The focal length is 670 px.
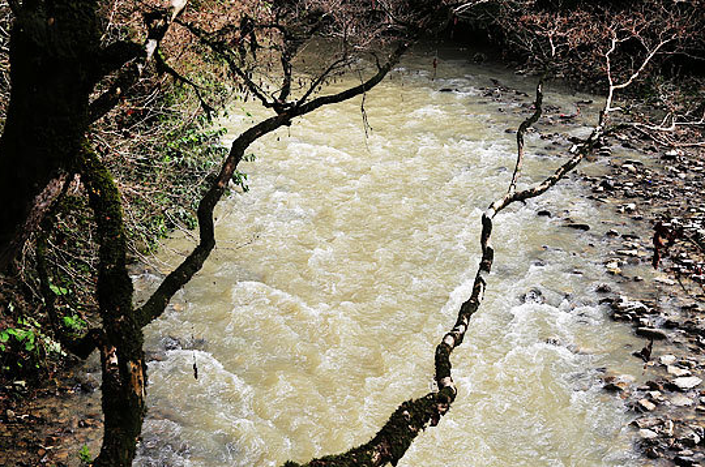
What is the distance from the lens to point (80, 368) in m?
6.85

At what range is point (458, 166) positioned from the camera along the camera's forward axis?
459 inches

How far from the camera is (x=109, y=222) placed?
168 inches

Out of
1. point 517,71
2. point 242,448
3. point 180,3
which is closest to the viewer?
point 180,3

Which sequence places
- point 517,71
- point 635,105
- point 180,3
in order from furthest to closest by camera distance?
point 517,71 → point 635,105 → point 180,3

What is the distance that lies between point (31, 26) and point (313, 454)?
4469mm

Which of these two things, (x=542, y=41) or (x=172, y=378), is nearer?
(x=172, y=378)

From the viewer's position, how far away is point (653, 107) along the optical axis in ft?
45.0

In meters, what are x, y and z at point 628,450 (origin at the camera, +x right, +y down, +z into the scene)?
(2.47, 1.95, 5.87)

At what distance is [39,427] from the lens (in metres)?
6.09

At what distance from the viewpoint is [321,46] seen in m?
18.4

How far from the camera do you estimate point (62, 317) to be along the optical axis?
6692 mm

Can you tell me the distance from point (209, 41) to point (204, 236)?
1686 millimetres

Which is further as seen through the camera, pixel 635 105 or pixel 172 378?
pixel 635 105

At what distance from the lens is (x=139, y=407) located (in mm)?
4623

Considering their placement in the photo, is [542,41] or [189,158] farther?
[542,41]

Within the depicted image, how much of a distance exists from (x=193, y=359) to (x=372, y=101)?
8.82m

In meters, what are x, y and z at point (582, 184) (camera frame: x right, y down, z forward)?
(3.83, -0.81, 11.02)

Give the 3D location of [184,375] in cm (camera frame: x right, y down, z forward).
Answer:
(-169, 144, 688)

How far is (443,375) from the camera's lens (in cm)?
375

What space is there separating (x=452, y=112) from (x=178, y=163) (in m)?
7.09

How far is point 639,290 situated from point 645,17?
743 cm

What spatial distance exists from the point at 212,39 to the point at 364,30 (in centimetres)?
758
